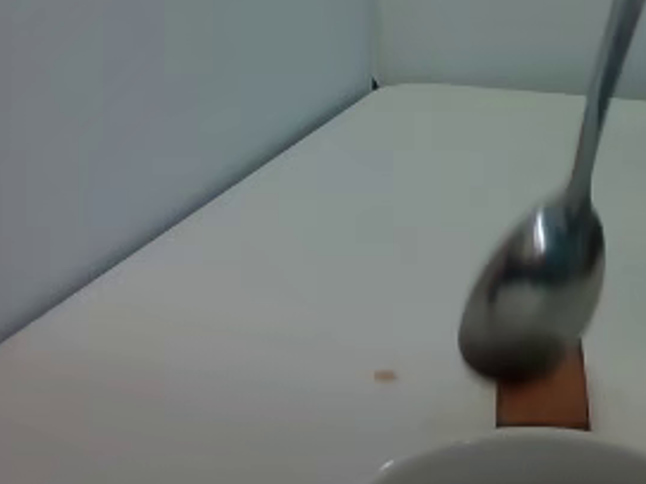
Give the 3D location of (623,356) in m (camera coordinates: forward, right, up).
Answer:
(0.537, 0.111, -0.043)

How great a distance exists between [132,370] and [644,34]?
1.448 feet

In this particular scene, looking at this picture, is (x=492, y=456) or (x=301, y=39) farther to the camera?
(x=301, y=39)

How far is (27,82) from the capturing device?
58.3cm

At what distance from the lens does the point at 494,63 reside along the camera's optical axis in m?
0.903

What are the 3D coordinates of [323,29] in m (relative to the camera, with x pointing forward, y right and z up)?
(0.846, -0.001, 0.124)

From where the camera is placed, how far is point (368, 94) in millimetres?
924

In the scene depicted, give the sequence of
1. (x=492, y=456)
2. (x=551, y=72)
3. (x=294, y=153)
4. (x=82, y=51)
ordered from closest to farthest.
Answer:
(x=492, y=456), (x=82, y=51), (x=294, y=153), (x=551, y=72)

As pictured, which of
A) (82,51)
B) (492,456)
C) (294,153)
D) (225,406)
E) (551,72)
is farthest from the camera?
(551,72)

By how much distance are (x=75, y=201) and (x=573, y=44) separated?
1.241 ft

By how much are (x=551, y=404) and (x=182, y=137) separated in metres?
0.289

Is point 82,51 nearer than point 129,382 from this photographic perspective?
No

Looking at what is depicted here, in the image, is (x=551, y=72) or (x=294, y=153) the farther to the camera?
(x=551, y=72)

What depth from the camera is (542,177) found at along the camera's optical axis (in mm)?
732

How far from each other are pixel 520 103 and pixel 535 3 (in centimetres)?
6.8

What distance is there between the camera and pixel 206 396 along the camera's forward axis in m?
0.526

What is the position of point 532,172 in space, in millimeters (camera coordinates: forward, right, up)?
(736, 107, 35)

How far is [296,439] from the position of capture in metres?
0.493

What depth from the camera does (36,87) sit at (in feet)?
1.930

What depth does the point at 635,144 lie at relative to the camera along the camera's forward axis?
0.775 m

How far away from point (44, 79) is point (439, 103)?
1.090 feet

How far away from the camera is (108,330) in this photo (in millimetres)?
583

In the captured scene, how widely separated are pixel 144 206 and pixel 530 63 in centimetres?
31.8
